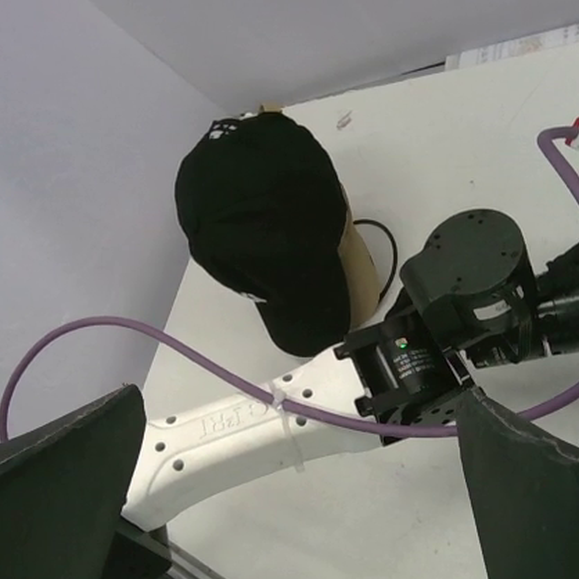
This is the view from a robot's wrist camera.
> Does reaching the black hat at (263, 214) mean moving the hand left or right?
Left
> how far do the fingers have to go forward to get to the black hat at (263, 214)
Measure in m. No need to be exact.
Approx. 0.33 metres
